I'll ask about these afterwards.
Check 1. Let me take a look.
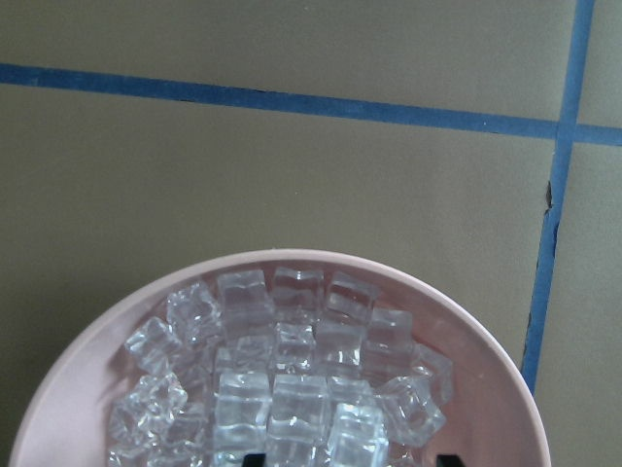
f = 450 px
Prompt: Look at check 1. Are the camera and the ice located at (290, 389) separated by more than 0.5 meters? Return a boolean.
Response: false

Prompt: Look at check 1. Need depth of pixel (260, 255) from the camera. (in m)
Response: 0.154

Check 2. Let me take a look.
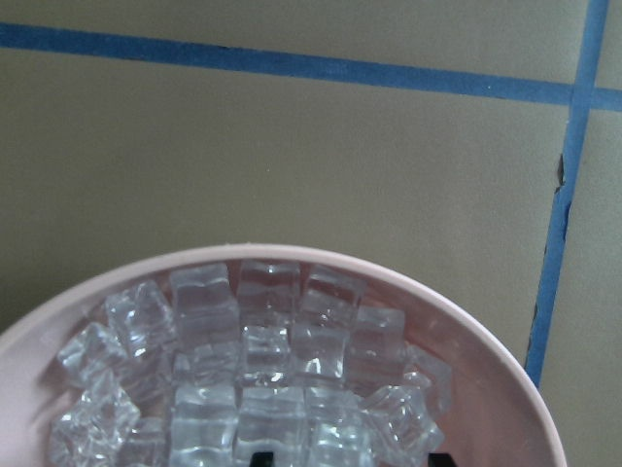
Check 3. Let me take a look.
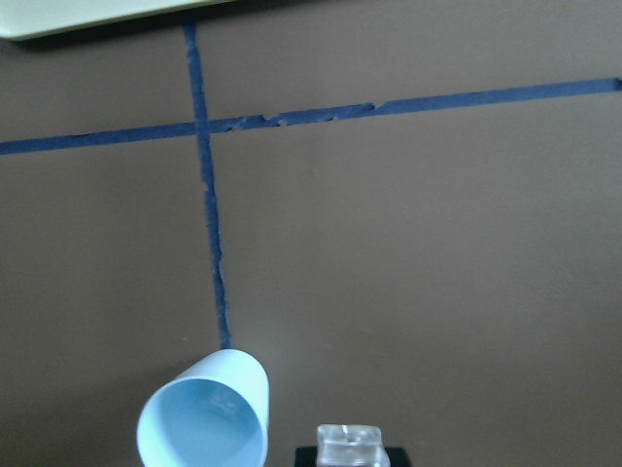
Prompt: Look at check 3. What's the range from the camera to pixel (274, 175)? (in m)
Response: 0.336

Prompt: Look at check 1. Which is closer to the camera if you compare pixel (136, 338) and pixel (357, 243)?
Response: pixel (136, 338)

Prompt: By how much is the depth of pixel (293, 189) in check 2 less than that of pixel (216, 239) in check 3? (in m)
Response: 0.128

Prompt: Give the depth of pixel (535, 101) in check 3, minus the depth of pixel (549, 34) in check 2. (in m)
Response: 0.112

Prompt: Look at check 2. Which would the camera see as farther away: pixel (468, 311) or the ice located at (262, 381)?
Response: pixel (468, 311)

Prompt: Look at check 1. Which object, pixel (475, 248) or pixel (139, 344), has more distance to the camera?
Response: pixel (475, 248)

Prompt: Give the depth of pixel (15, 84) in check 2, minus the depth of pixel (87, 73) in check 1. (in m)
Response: -0.040

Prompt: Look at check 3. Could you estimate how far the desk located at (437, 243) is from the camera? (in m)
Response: 0.333

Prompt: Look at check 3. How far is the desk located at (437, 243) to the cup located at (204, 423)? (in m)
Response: 0.216

